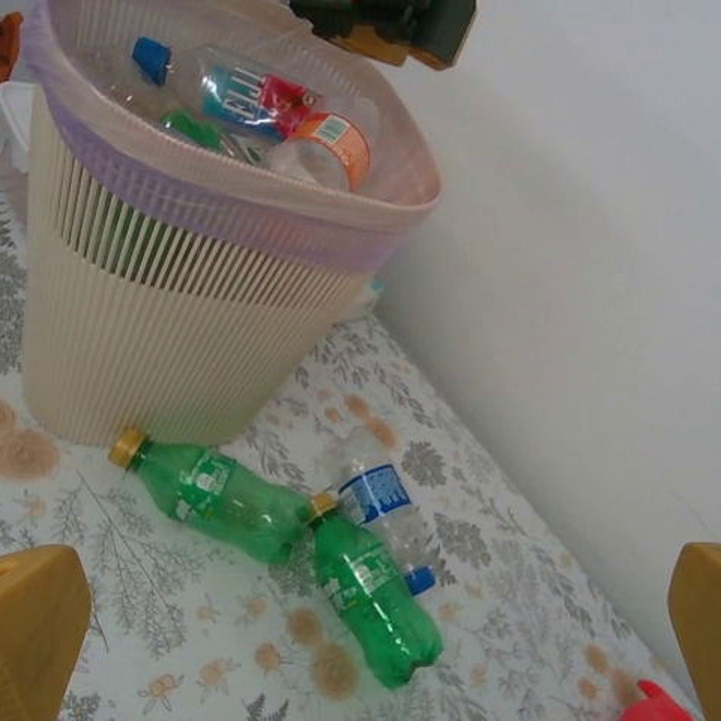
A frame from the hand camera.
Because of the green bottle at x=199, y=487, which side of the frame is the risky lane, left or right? Left
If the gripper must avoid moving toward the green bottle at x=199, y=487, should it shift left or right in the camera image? Right
